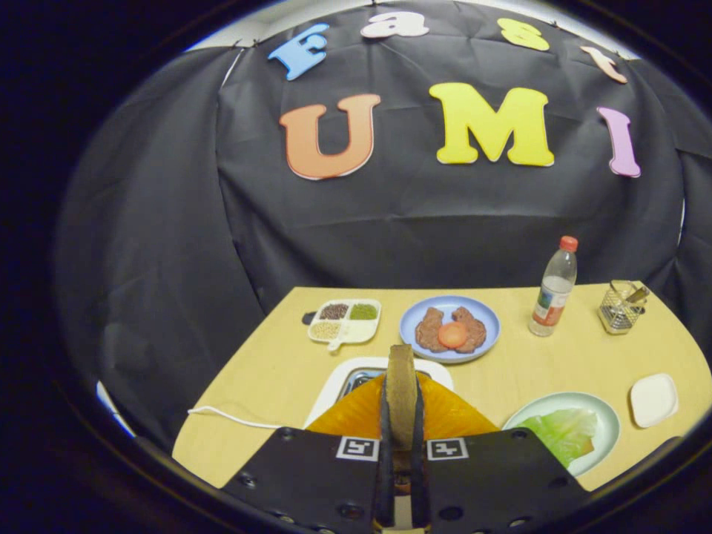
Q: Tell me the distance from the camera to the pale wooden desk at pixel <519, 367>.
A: 318 millimetres
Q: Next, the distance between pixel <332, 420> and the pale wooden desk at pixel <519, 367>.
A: 403 millimetres
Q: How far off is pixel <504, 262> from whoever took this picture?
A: 643 millimetres
